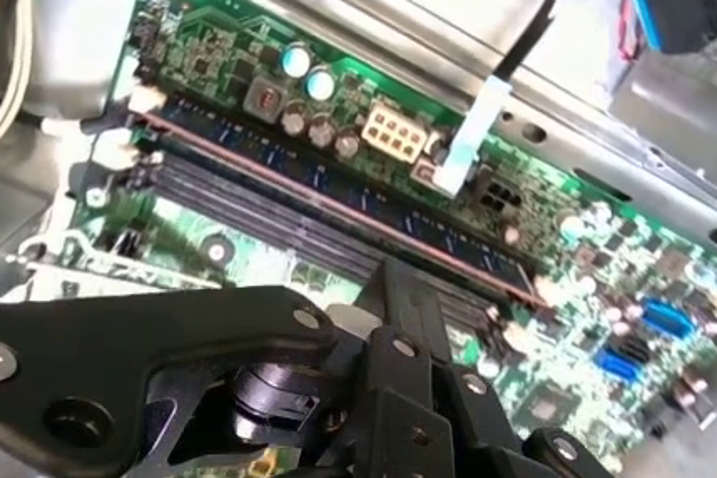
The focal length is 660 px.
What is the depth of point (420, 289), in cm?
15.9
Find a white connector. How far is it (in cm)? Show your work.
Pixel: (398, 136)
Edge pixels: (369, 120), (424, 148)
Apparent span = √((424 − 369)² + (148 − 120)²) = 62 px
Real span ≈ 1.9 cm
Depth = focal length × real span ÷ apparent span = 660 × 1.9 ÷ 62 = 20.2 cm
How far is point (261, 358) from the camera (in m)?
0.106
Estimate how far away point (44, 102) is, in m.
0.217
